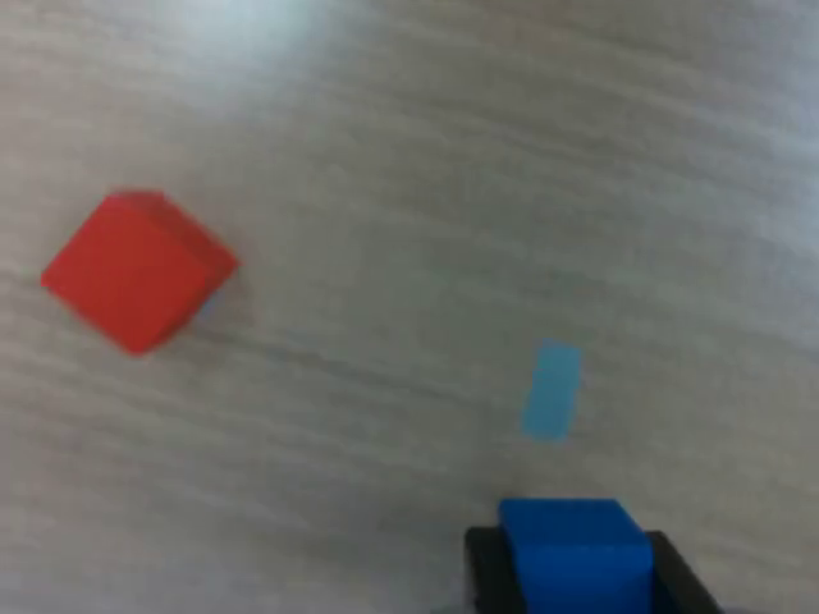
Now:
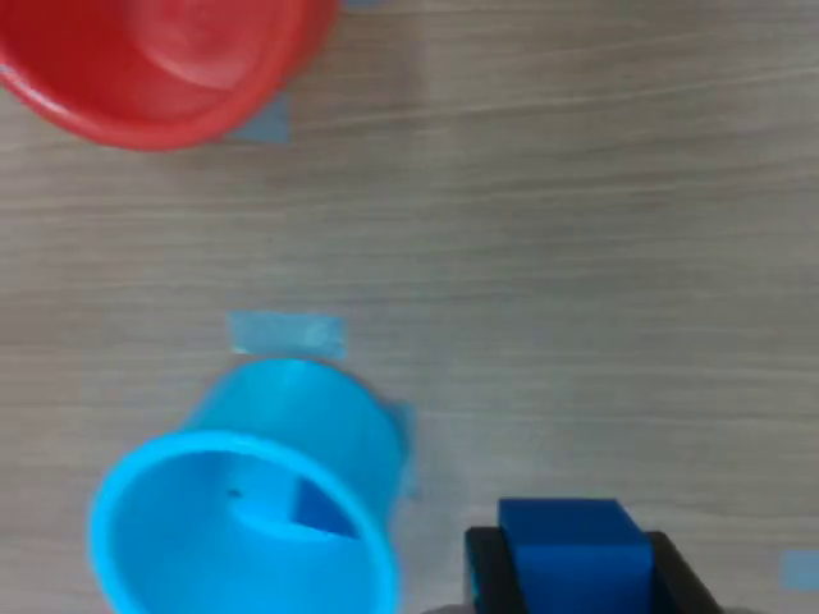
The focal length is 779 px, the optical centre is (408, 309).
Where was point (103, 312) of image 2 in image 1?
out of view
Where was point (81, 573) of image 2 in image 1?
out of view
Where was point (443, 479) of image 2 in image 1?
out of view
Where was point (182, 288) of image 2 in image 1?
out of view
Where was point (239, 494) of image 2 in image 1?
out of view
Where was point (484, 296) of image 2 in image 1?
out of view
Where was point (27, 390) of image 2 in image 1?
out of view
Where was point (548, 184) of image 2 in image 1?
out of view
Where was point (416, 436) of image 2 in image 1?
out of view
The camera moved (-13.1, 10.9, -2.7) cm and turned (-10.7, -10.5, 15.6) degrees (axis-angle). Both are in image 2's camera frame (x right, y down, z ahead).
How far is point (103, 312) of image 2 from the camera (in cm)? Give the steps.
In image 1: out of view, so can't triangulate
Depth by eye ≈ 30.6 cm
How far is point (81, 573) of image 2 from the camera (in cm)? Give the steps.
In image 1: out of view, so can't triangulate
Depth by eye ≈ 36.0 cm
